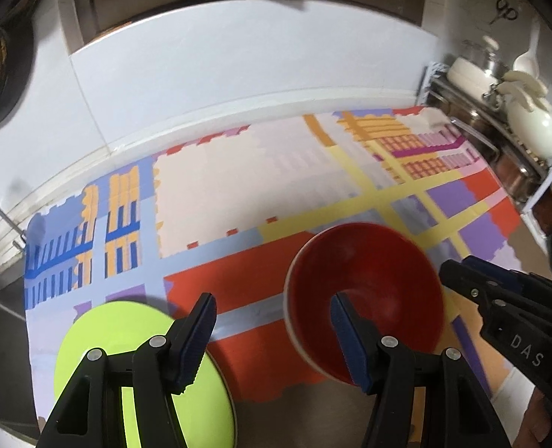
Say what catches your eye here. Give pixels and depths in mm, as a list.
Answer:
- red bowl (366, 302): 175 mm
- patterned mat (238, 193): 291 mm
- lime plate (202, 402): 136 mm

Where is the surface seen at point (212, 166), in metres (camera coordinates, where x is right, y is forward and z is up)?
(-0.091, 0.320, 0.085)

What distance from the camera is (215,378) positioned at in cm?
14.6

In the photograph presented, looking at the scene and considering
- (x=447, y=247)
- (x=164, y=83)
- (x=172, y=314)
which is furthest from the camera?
(x=164, y=83)

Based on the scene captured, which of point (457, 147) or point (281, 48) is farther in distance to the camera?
point (457, 147)

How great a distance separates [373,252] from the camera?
0.566 feet

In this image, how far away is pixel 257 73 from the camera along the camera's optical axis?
31.7 cm

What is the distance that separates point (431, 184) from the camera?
0.31 meters

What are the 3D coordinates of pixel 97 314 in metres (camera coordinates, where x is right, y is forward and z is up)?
(-0.182, 0.170, -0.090)

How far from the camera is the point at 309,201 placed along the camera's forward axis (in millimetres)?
284

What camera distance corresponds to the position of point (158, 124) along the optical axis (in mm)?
315

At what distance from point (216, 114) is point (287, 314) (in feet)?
1.10

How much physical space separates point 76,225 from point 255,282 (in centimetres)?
30.6

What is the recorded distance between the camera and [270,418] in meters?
0.14

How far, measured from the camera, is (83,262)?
0.757ft

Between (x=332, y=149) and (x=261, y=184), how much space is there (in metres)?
0.14

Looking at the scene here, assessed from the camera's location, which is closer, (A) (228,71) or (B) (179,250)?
(B) (179,250)

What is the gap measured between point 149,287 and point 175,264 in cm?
3.9
